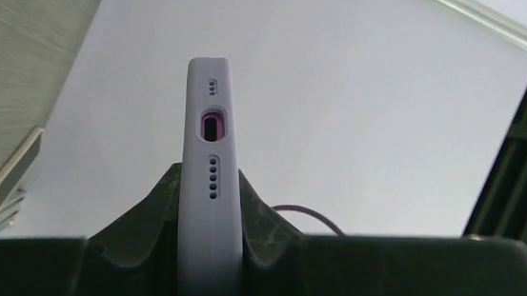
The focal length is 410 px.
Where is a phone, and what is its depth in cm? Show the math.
Pixel: (211, 228)
Edges: (179, 203), (239, 203)
Apparent size = 239 − 179 = 60 px
True size ≈ 1.3 cm
Distance from the camera = focal length × true size ÷ apparent size = 410 × 1.3 ÷ 60 = 8.9 cm
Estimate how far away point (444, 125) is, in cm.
90.8
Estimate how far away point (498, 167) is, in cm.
235.6
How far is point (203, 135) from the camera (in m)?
0.105
